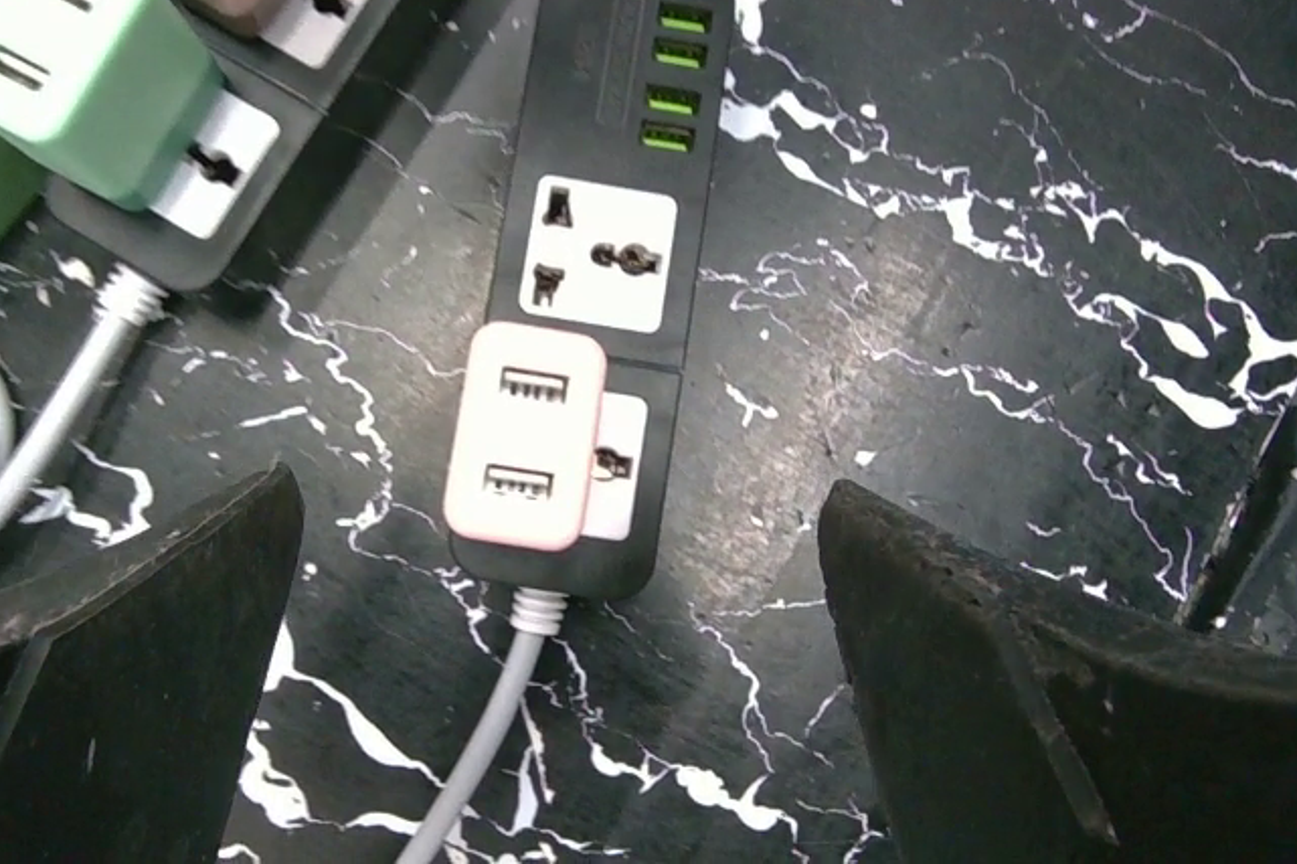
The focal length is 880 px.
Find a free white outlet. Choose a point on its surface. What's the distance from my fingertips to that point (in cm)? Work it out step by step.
Where the fingertips would meet: pixel (553, 491), depth ≈ 14.9 cm
Free white outlet: pixel (603, 227), depth ≈ 21.0 cm
Ahead = object depth - fingertip depth = 21.0 - 14.9 = 6.1 cm
Right of the fingertips ≈ 1.1 cm
Down from the fingertips ≈ -5.6 cm
Distance = sqrt(ahead^2 + right^2 + down^2) = sqrt(6.1^2 + 1.1^2 + (-5.6)^2) = 8.4 cm
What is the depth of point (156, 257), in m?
0.204
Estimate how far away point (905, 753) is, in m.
0.111
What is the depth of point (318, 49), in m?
0.210
